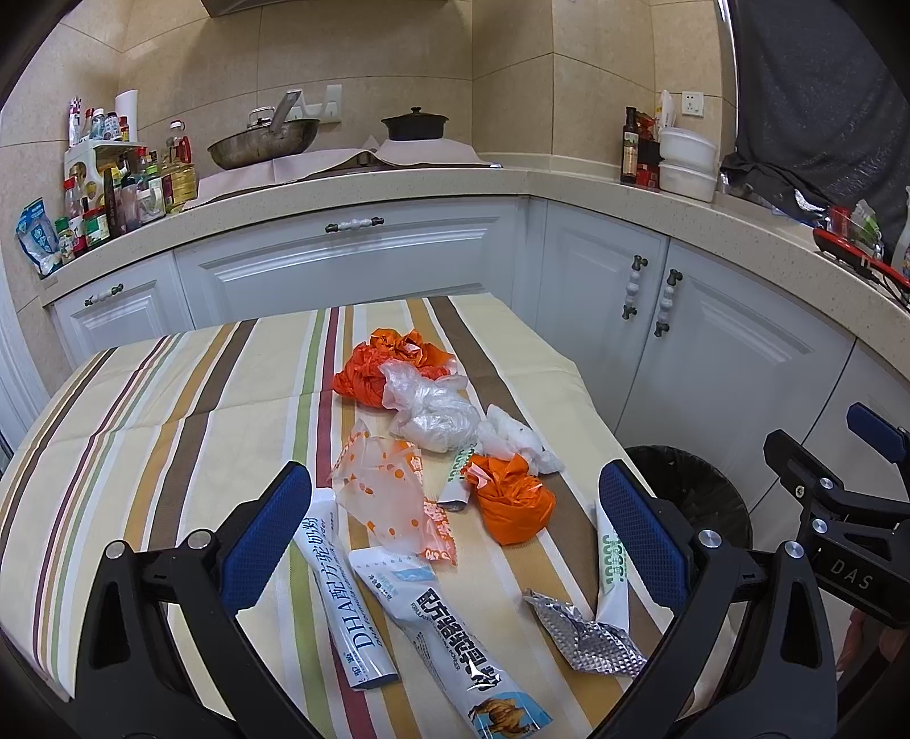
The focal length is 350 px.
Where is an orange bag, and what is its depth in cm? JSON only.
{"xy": [516, 503], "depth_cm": 18.0}
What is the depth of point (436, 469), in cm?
24.3
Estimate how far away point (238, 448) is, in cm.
24.9
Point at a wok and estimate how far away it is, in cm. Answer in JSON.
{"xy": [273, 137], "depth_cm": 60.9}
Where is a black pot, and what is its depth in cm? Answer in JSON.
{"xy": [415, 127], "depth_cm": 79.5}
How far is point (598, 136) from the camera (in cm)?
80.5
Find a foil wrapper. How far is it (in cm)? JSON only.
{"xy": [589, 645], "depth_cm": 12.3}
